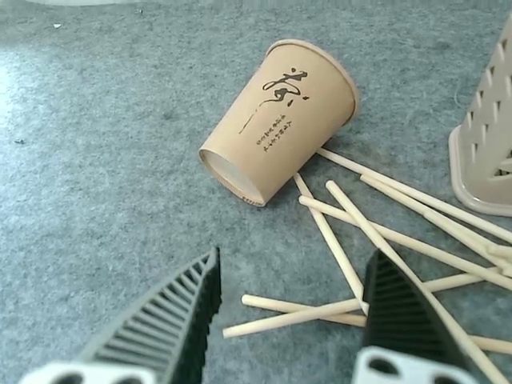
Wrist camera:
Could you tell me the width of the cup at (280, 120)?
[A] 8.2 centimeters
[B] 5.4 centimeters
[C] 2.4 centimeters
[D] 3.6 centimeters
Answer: B
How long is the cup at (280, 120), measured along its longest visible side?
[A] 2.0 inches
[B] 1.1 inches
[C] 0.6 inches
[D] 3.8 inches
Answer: D
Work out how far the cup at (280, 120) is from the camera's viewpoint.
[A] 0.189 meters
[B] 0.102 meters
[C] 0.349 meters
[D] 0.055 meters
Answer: A
